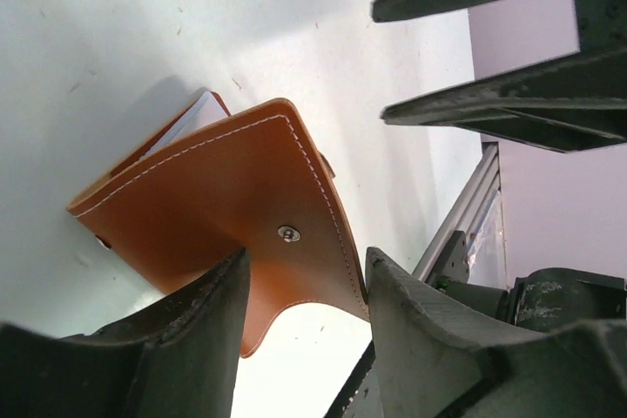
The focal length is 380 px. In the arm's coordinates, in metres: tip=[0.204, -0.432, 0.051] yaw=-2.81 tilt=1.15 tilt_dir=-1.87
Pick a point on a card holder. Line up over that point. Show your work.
Card holder: at (232, 191)
Spot straight below the gripper: (306, 255)
Gap right in the picture ≈ -0.039 m
Gap up in the picture ≈ 0.025 m
Picture right, in the arm's axes = (cos(yaw), sin(yaw)) = (cos(-2.81), sin(-2.81)) = (-0.946, -0.326)
Picture up, in the arm's axes = (-sin(yaw), cos(yaw)) = (0.326, -0.946)
Move = gap right × picture right + gap up × picture up = -0.039 × (-0.946, -0.326) + 0.025 × (0.326, -0.946) = (0.045, -0.011) m
New position = tip + move = (0.204, -0.432) + (0.045, -0.011) = (0.249, -0.443) m
Distance to move = √(0.045² + (-0.011)²) = 0.046 m
Lined up before moving (within 0.02 m)? 0.046 ≥ 0.02, so no
